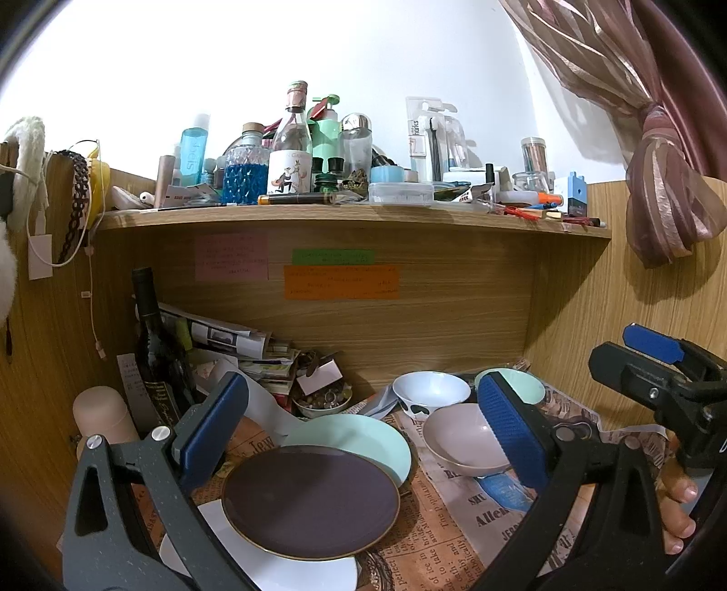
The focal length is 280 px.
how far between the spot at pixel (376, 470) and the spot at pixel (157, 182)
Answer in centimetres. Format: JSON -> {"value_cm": 45.0}
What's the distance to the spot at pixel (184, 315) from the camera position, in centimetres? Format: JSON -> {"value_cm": 33.9}
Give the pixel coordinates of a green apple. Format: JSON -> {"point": null}
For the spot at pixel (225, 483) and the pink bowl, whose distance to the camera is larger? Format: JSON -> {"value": "pink bowl"}
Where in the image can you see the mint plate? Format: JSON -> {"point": [359, 441]}
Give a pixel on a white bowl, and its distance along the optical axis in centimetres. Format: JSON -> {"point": [430, 391], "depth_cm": 52.1}
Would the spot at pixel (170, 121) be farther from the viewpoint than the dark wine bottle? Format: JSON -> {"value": true}
